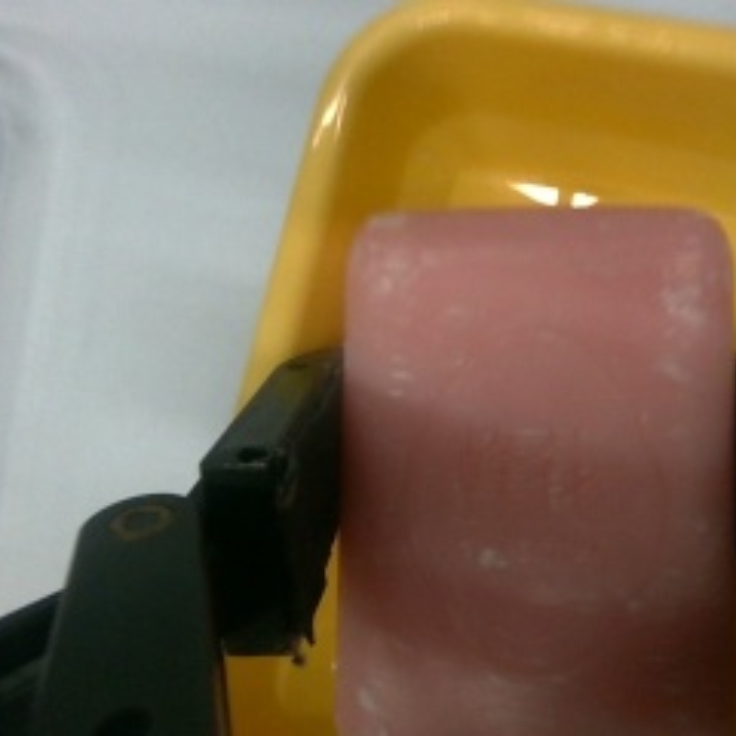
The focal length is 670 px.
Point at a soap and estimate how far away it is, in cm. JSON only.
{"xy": [538, 605], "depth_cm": 7.2}
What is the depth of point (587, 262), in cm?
7.4
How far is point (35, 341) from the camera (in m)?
0.139
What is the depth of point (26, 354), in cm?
13.9
